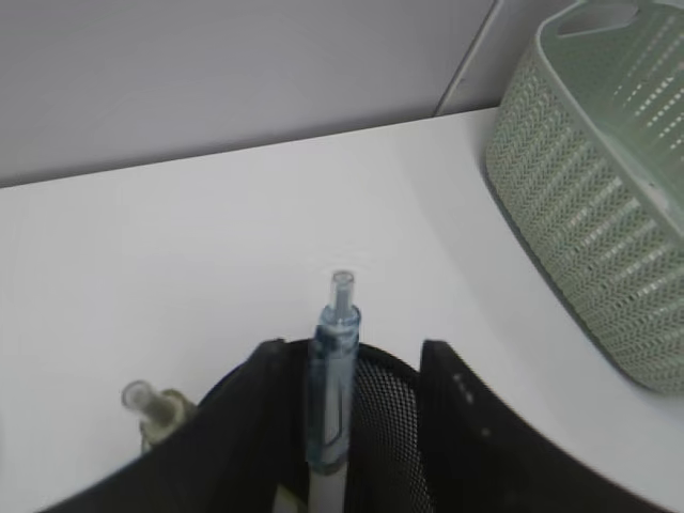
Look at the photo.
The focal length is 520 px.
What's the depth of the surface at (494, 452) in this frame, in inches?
I'd say 2.9 in.

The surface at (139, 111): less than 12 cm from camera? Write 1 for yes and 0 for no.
0

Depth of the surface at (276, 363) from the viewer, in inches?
Its depth is about 4.1 in.

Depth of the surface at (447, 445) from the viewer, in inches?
3.7 in or so.

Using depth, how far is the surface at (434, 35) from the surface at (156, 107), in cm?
Straight line: 15.5 cm.

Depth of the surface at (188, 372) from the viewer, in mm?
Roughly 232 mm.

